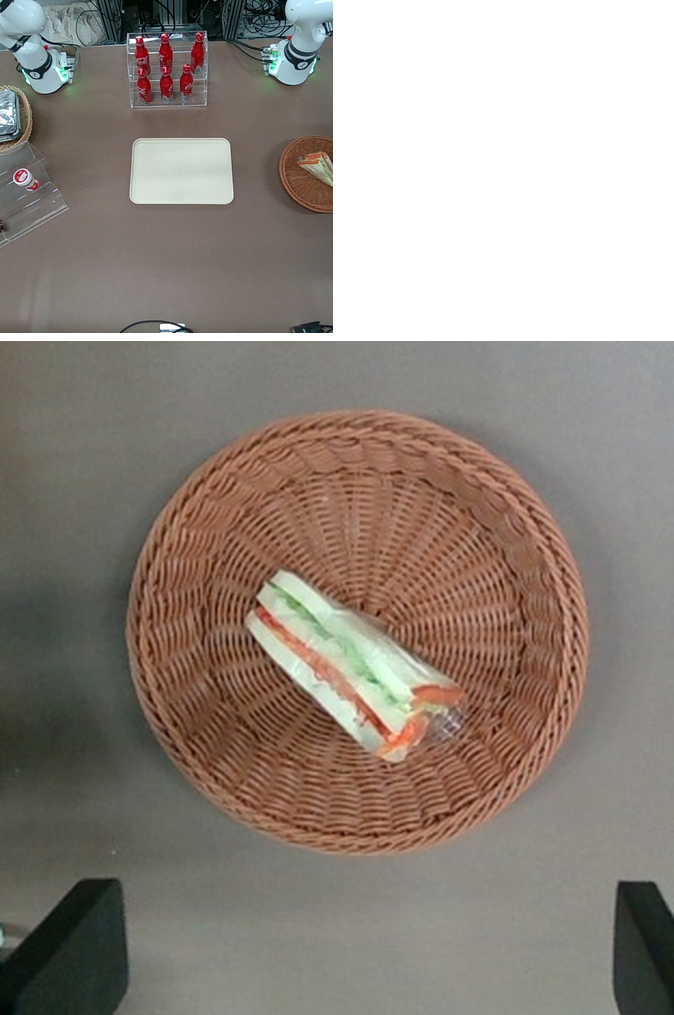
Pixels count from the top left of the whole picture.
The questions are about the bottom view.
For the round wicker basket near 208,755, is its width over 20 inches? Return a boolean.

false

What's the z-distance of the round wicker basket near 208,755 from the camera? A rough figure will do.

22 inches

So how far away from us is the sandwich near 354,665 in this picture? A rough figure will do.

19 inches

